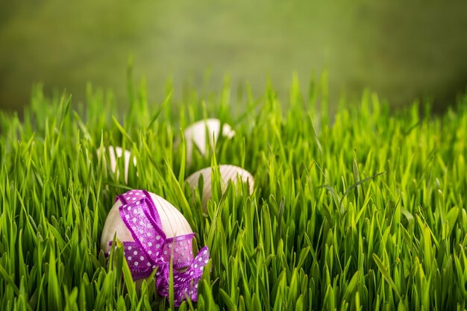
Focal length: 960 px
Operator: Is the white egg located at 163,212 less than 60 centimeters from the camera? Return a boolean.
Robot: true
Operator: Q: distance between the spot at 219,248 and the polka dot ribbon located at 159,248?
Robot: 30 millimeters
